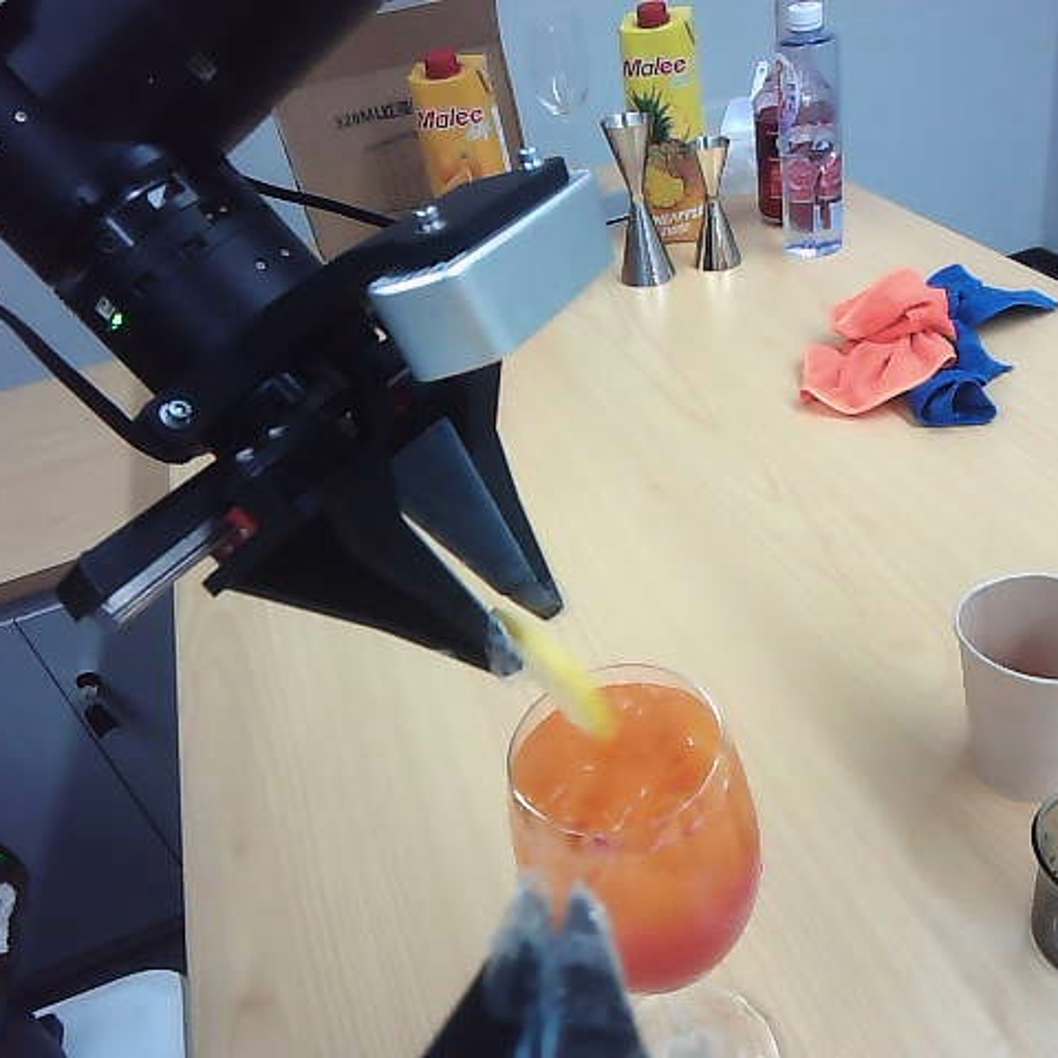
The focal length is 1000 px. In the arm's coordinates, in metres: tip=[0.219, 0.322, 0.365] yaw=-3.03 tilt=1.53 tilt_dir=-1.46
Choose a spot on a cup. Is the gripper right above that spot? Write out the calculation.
Cup: pixel (1045, 640)
Where the gripper would land: below the picture
Gap right in the picture ≈ 0.171 m
Gap up in the picture ≈ 0.322 m
Picture right, in the arm's axes = (cos(yaw), sin(yaw)) = (cos(-3.03), sin(-3.03)) = (-0.994, -0.111)
Picture up, in the arm's axes = (-sin(yaw), cos(yaw)) = (0.111, -0.994)
Move = gap right × picture right + gap up × picture up = 0.171 × (-0.994, -0.111) + 0.322 × (0.111, -0.994) = (-0.134, -0.339) m
Target = tip + move = (0.219, 0.322) + (-0.134, -0.339) = (0.085, -0.017) m
Length of the move = √((-0.134)² + (-0.339)²) = 0.365 m
Lined up (within 0.02 m)? 0.365 ≥ 0.02, so no
